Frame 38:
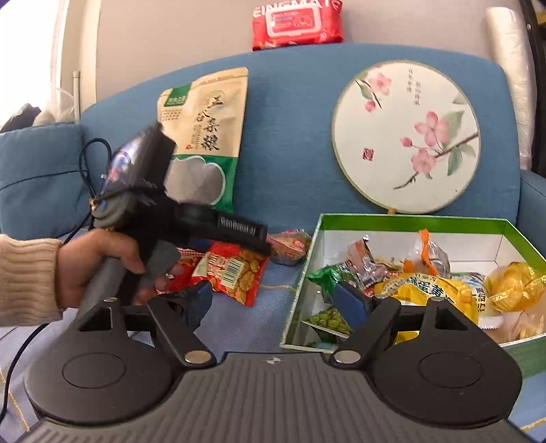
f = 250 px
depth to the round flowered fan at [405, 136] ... 27.9 cm
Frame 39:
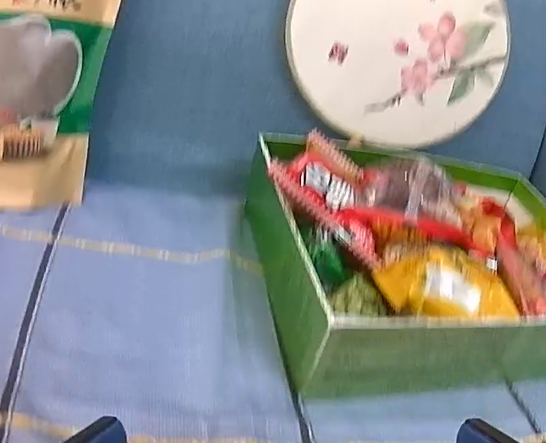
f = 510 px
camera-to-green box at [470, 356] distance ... 28.6 cm
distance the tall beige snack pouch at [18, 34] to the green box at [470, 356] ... 37.9 cm
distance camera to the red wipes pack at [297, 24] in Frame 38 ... 34.0 cm
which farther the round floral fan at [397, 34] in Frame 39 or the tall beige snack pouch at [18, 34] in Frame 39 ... The round floral fan
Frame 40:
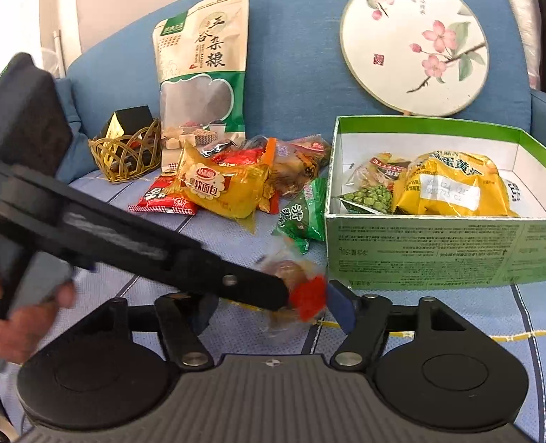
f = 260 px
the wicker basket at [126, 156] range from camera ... 37.1 cm
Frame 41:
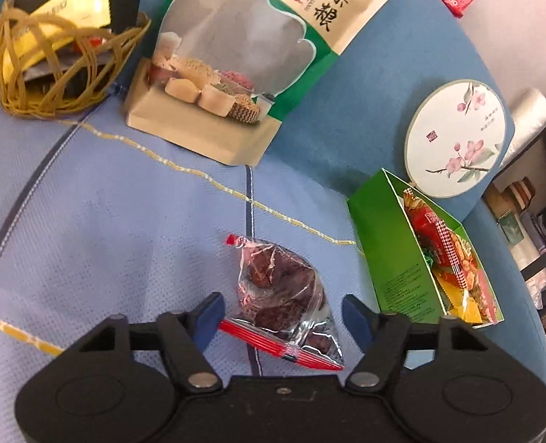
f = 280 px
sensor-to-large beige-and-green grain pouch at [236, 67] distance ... 19.4 cm
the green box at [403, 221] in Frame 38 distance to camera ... 29.6 cm
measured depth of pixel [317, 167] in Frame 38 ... 35.5 cm
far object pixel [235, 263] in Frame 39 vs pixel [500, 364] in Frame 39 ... Pixel [235, 263] in Frame 39
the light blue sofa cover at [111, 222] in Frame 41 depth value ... 14.1 cm
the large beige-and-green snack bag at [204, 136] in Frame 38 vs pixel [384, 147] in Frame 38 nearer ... Pixel [384, 147] in Frame 38
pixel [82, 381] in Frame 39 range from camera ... 25.1 cm
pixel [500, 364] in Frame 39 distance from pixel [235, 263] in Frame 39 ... 19.9 cm
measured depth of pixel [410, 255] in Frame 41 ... 24.9 cm
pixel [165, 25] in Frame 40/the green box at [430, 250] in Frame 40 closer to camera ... The green box at [430, 250] in Frame 40
